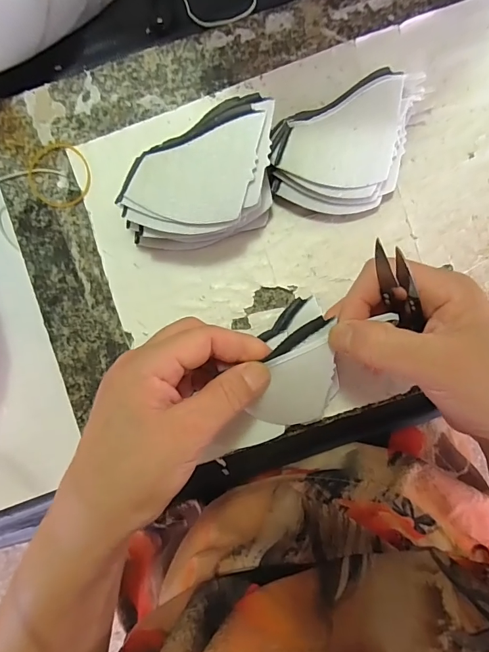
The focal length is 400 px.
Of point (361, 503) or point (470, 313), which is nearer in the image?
point (470, 313)

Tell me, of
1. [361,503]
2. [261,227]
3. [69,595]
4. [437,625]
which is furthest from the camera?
[361,503]

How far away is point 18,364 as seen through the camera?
325mm

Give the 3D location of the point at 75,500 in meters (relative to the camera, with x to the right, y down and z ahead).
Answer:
(-0.078, 0.081, 0.188)

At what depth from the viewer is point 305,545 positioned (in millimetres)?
304

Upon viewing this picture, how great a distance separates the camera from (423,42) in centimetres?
28.9

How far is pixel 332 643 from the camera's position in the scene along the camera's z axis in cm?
22.8

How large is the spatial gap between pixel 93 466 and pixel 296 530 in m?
0.197

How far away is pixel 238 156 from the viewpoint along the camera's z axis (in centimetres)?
24.8

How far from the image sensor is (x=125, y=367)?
204 mm

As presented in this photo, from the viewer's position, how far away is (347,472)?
37.5cm

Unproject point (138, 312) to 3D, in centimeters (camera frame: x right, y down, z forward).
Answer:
(-7.8, -1.0, 29.5)

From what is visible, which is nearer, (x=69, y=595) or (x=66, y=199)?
(x=69, y=595)

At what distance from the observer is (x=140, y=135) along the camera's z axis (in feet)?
0.966

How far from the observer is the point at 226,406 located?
211 mm

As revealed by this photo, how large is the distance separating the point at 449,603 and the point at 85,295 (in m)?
0.298

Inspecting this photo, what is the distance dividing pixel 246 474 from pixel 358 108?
341mm

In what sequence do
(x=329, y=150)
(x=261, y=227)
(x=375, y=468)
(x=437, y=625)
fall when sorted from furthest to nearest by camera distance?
(x=375, y=468) → (x=261, y=227) → (x=329, y=150) → (x=437, y=625)

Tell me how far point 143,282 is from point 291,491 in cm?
21.0

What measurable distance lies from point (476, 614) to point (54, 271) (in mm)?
337

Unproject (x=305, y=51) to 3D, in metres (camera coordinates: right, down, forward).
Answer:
(0.044, -0.199, 0.293)

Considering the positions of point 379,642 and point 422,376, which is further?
point 379,642

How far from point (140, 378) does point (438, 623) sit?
0.209 metres
